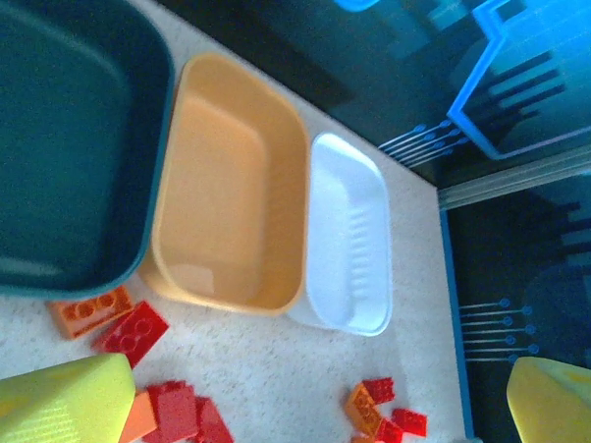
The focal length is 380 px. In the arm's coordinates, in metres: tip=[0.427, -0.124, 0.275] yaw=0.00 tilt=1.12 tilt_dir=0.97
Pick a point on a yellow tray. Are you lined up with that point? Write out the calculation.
Yellow tray: pixel (228, 250)
Going straight down, the gripper lands at: (24, 376)
Error right in the picture: about 0.150 m
Error up in the picture: about 0.128 m
Picture right, in the arm's axes = (cos(yaw), sin(yaw)) = (cos(0.00), sin(0.00)) = (1.000, 0.000)
Picture up, in the arm's axes = (-sin(yaw), cos(yaw)) = (0.000, 1.000)
Move = error right * picture right + error up * picture up = 0.150 * (1.000, 0.000) + 0.128 * (0.000, 1.000) = (0.150, 0.128) m
Target = tip + move = (0.427, -0.124) + (0.150, 0.128) = (0.577, 0.004) m
Length of the move = sqrt(0.150^2 + 0.128^2) = 0.197 m
Lined up (within 0.02 m)? 0.197 >= 0.02, so no
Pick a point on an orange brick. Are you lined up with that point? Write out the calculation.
Orange brick: pixel (77, 318)
Going straight down, the gripper lands at: (24, 376)
Error right in the picture: about 0.018 m
Error up in the picture: about 0.040 m
Picture right, in the arm's axes = (cos(yaw), sin(yaw)) = (cos(0.00), sin(0.00)) = (1.000, 0.000)
Picture up, in the arm's axes = (-sin(yaw), cos(yaw)) = (0.000, 1.000)
Move = error right * picture right + error up * picture up = 0.018 * (1.000, 0.000) + 0.040 * (0.000, 1.000) = (0.018, 0.040) m
Target = tip + move = (0.427, -0.124) + (0.018, 0.040) = (0.445, -0.084) m
Length of the move = sqrt(0.018^2 + 0.040^2) = 0.044 m
Lined up (within 0.02 m)? 0.044 >= 0.02, so no
